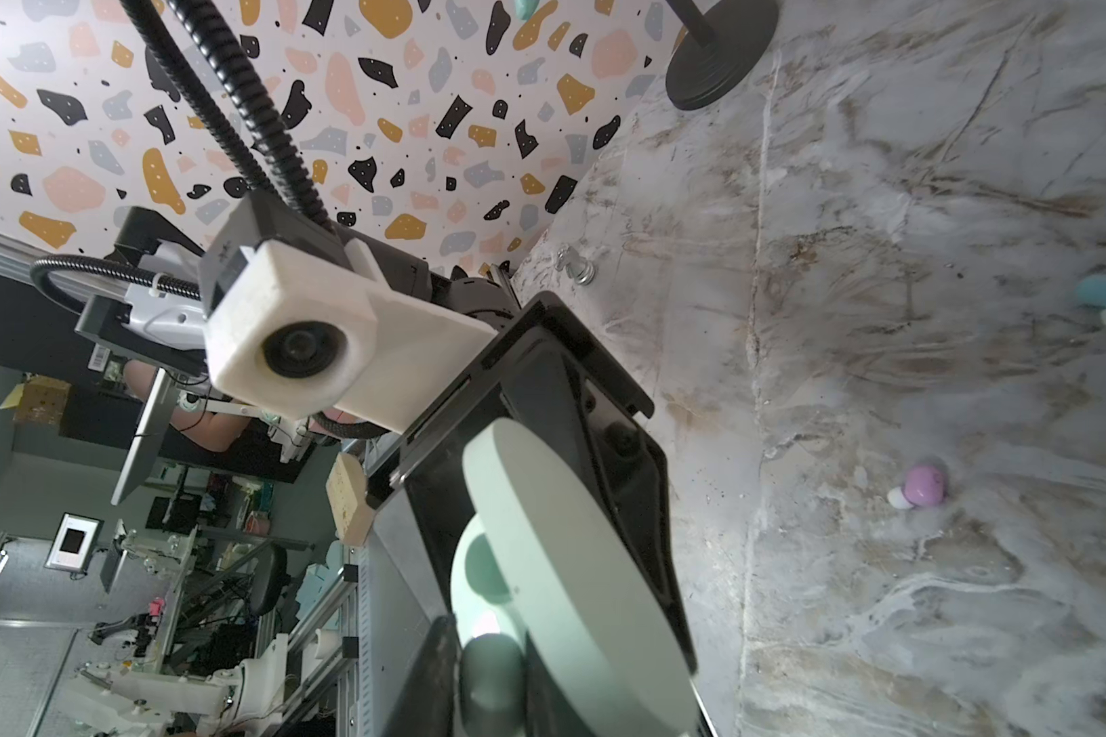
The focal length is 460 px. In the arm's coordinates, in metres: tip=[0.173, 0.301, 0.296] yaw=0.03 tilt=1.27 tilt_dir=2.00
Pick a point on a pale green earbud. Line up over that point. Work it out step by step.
Pale green earbud: at (489, 679)
Spot straight below the gripper: (896, 682)
Error right in the picture: about 0.007 m (measured in the arm's xy plane; from this camera angle, the point appears left of the landing spot)
Error up in the picture: about -0.007 m
Picture right, in the arm's axes = (cos(yaw), sin(yaw)) = (cos(0.03), sin(0.03)) = (1.000, 0.030)
Picture up, in the arm's axes = (-sin(yaw), cos(yaw)) = (-0.030, 1.000)
Move = error right * picture right + error up * picture up = 0.007 * (1.000, 0.030) + (-0.007) * (-0.030, 1.000) = (0.007, -0.007) m
New position = tip + move = (0.173, 0.301) + (0.007, -0.007) = (0.180, 0.294) m
Length of the move = sqrt(0.007^2 + (-0.007)^2) = 0.010 m
Lined up already (within 0.02 m)? 0.010 < 0.02, so yes
